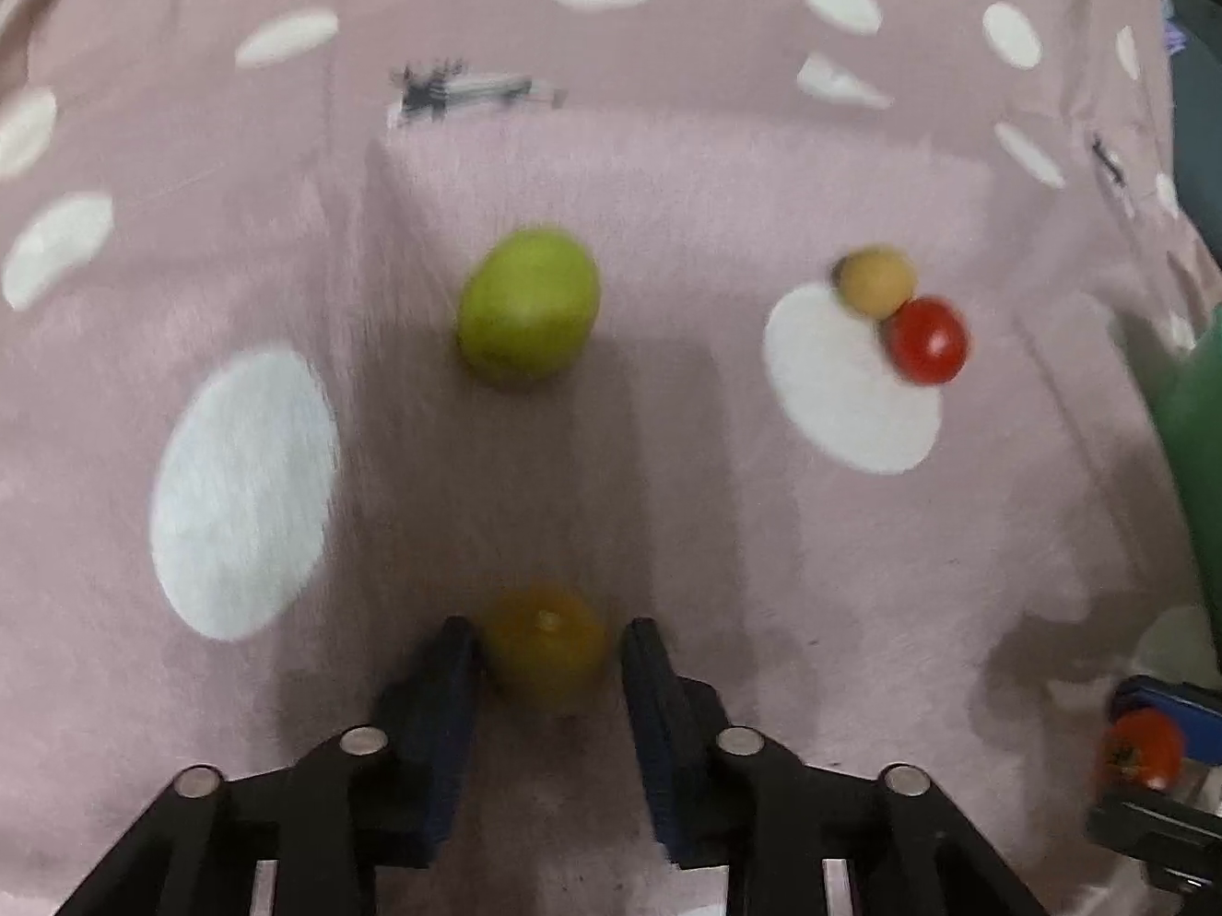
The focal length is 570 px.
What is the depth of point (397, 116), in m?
0.196
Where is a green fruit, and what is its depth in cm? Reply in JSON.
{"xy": [529, 306], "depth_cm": 13.1}
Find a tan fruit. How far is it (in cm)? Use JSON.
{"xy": [875, 280], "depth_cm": 15.7}
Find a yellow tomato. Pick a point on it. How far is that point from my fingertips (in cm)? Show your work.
Where the fingertips would meet: at (548, 634), depth ≈ 13.1 cm
Yellow tomato: at (547, 653), depth ≈ 10.9 cm
Forward = object depth − fingertip depth = 10.9 − 13.1 = -2.2 cm
Right of the fingertips ≈ 0.0 cm
Down from the fingertips ≈ -0.2 cm
Straight-line distance = √(forward² + right² + down²) = √((-2.2)² + 0.0² + (-0.2)²) = 2.2 cm
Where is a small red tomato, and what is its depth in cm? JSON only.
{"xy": [928, 340], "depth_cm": 14.7}
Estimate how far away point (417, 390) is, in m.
0.133
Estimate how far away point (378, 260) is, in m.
0.137
